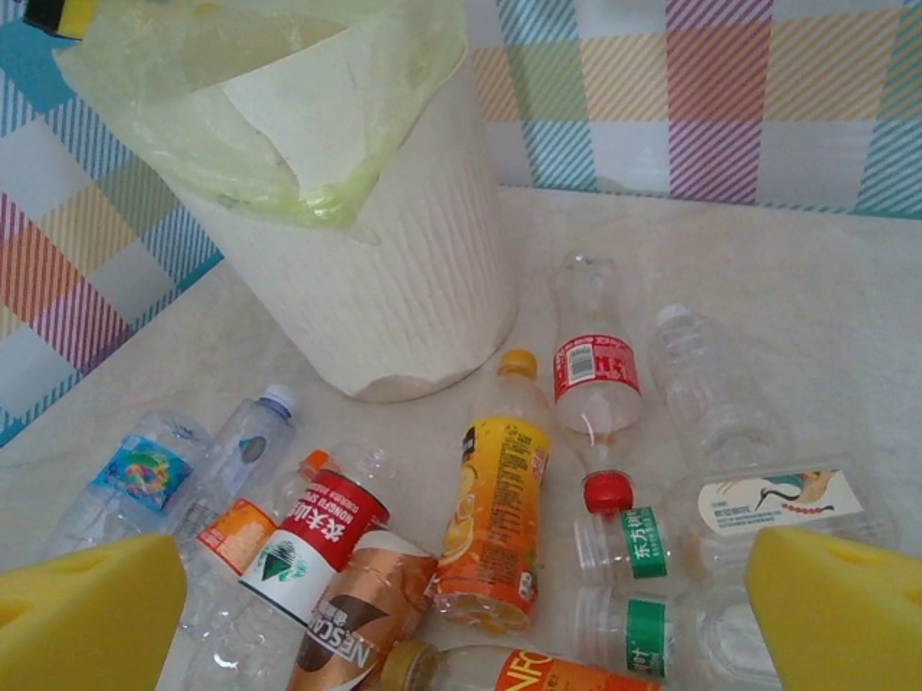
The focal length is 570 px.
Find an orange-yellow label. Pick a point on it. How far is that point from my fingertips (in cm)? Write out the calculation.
Where the fingertips would meet: at (463, 560), depth ~ 9.3 cm
Orange-yellow label: at (487, 560), depth ~ 32.5 cm
Ahead = object depth - fingertip depth = 32.5 - 9.3 = 23.2 cm
Right of the fingertips ~ 1.8 cm
Down from the fingertips ~ 8.8 cm
Straight-line distance = sqrt(ahead**2 + right**2 + down**2) = sqrt(23.2**2 + 1.8**2 + 8.8**2) = 24.9 cm
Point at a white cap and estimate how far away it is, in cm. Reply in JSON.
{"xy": [673, 310], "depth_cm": 45.5}
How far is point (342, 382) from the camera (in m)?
0.52
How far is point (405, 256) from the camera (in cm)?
40.1
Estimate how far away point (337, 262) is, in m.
0.39
